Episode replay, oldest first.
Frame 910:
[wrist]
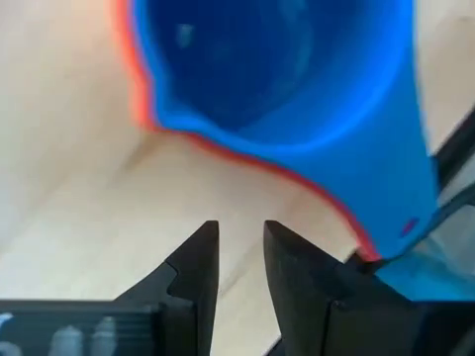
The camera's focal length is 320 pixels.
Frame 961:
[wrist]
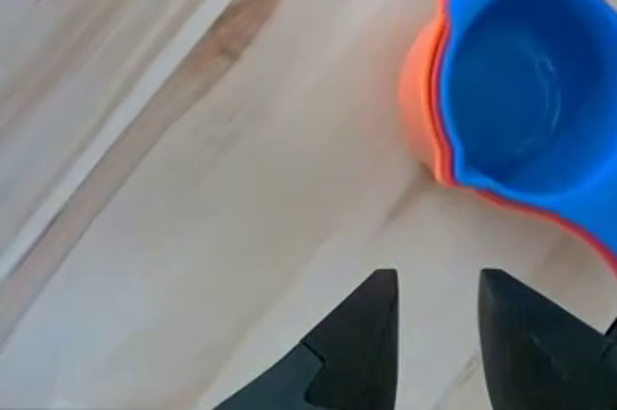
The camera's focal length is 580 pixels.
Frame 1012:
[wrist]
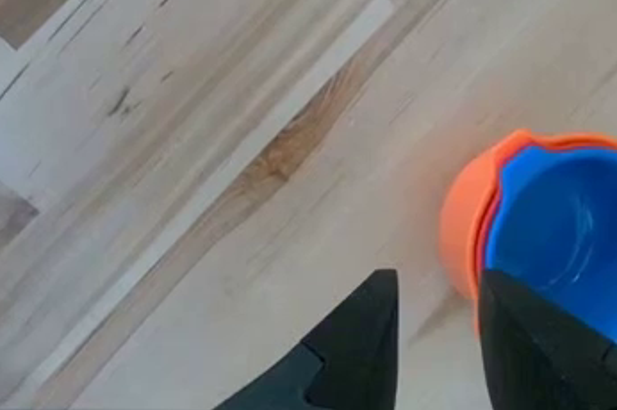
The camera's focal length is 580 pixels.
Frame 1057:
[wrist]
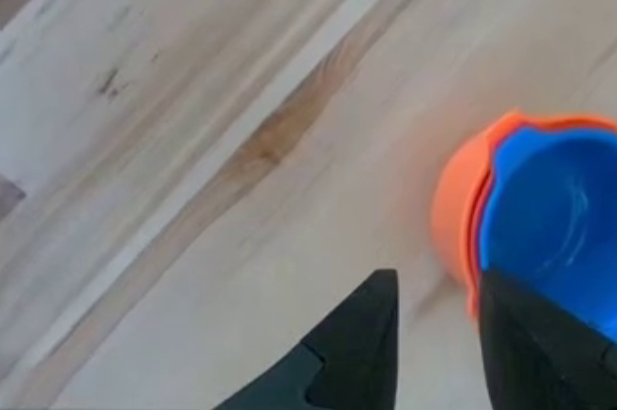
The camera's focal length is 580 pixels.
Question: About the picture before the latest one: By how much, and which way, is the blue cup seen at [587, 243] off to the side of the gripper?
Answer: Right 7.3 cm.

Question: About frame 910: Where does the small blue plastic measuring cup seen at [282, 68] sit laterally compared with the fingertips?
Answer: Right 1.7 cm.

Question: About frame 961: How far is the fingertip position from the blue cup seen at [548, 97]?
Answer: About 15.6 cm.

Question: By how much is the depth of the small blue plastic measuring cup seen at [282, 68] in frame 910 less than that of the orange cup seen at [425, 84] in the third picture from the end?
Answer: 6.0 cm.

